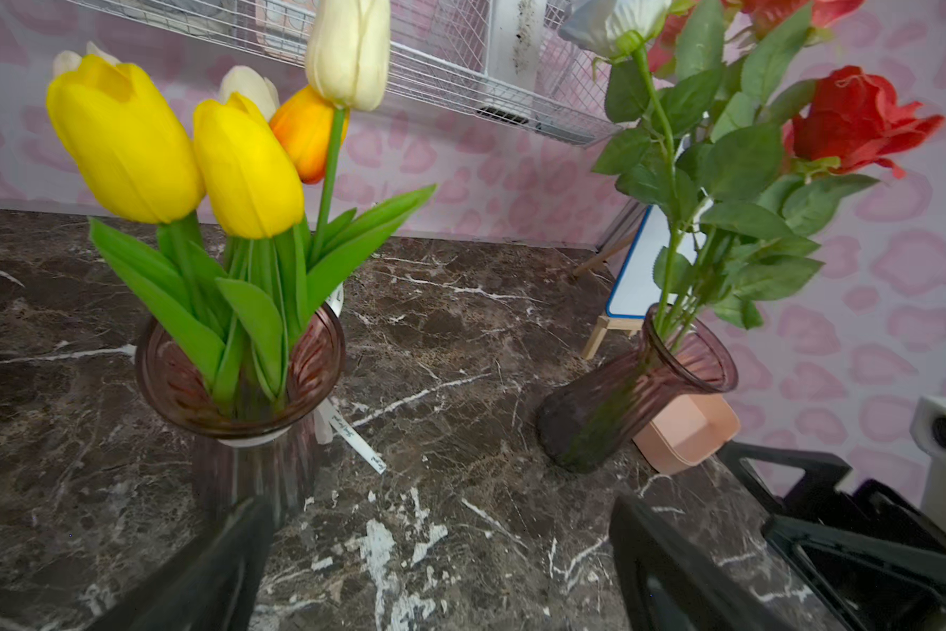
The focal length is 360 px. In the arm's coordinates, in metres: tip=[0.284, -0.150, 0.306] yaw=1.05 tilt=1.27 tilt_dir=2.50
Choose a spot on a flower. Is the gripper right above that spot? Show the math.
Flower: pixel (350, 37)
Where the gripper would land: (308, 628)
Gap right in the image ≈ -0.059 m, ignoring height (the point only appears right of the landing spot because of the viewpoint)
Gap up in the image ≈ 0.132 m
Image right, in the arm's axes = (cos(yaw), sin(yaw)) = (cos(1.05), sin(1.05)) = (0.498, 0.867)
Image up, in the arm's axes = (-sin(yaw), cos(yaw)) = (-0.867, 0.498)
Move = gap right × image right + gap up × image up = -0.059 × (0.498, 0.867) + 0.132 × (-0.867, 0.498) = (-0.144, 0.015) m
Target = tip + move = (0.284, -0.150) + (-0.144, 0.015) = (0.140, -0.135) m
Distance to move = √((-0.144)² + 0.015²) = 0.145 m
Lined up (within 0.02 m)? 0.145 ≥ 0.02, so no
